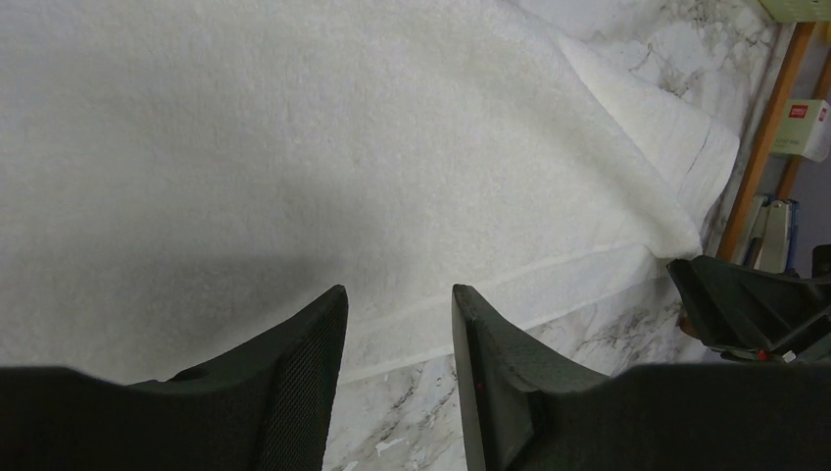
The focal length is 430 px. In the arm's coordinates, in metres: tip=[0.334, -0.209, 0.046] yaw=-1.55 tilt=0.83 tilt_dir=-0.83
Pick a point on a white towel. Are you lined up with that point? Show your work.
White towel: at (264, 151)
Going straight down, the gripper lands at: (361, 271)
Gap right in the picture ≈ -0.034 m
Gap up in the picture ≈ 0.051 m
Picture right, in the arm's axes = (cos(yaw), sin(yaw)) = (cos(-1.55), sin(-1.55)) = (0.021, -1.000)
Picture up, in the arm's axes = (-sin(yaw), cos(yaw)) = (1.000, 0.021)
Move = gap right × picture right + gap up × picture up = -0.034 × (0.021, -1.000) + 0.051 × (1.000, 0.021) = (0.050, 0.035) m
Target = tip + move = (0.334, -0.209) + (0.050, 0.035) = (0.384, -0.174) m
Distance to move = √(0.050² + 0.035²) = 0.061 m
Lined up (within 0.02 m)? 0.061 ≥ 0.02, so no
